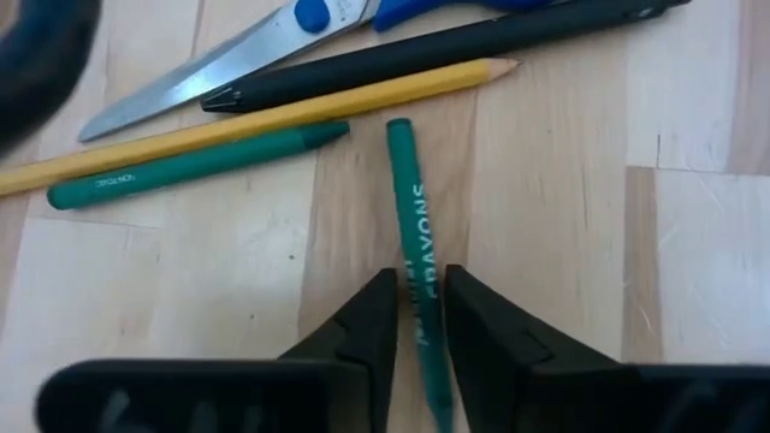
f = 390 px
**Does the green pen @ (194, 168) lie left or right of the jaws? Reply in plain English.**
To grasp the green pen @ (194, 168), the jaws have to slide left.

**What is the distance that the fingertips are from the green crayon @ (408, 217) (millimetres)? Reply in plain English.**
The Euclidean distance from the gripper fingertips to the green crayon @ (408, 217) is 29 mm.

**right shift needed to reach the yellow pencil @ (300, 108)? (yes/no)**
No.

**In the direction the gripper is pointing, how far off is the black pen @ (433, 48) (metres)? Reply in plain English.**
Moving straight along its axis, the tool tip reaches the level of the black pen @ (433, 48) after 0.006 m.

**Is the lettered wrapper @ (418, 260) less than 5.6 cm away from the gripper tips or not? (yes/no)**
Yes.

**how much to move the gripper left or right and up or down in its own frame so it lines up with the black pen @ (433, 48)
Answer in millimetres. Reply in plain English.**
The in-plane displacement from the gripper axis to the black pen @ (433, 48) amounts to 1 mm to the right and 62 mm up.

